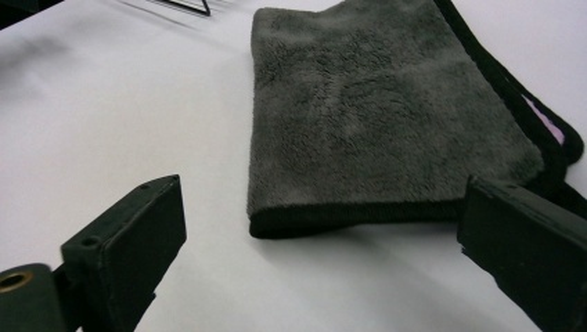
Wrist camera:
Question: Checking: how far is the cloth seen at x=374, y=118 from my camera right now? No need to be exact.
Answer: 7 inches

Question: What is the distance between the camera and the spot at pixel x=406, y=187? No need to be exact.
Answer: 5 inches

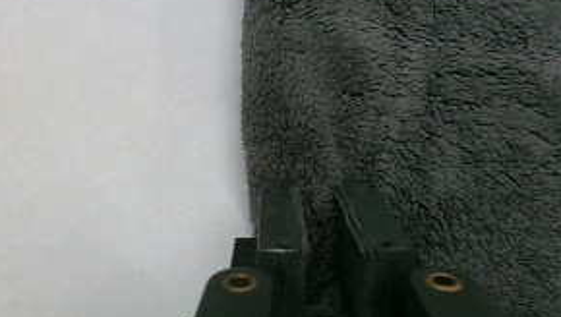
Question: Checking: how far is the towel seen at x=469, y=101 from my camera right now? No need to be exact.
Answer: 4 inches

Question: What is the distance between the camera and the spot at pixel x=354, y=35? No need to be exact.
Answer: 5 inches

